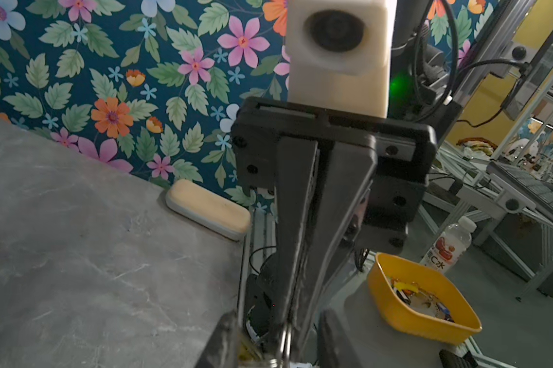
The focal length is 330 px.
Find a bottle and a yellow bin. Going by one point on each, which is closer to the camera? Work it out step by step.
Bottle: pixel (453, 240), depth: about 83.5 cm
Yellow bin: pixel (421, 325), depth: about 64.2 cm
Depths: 64.2 < 83.5
Answer: yellow bin
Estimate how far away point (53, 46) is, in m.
0.658
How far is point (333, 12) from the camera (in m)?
0.110
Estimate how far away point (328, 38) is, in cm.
11.9
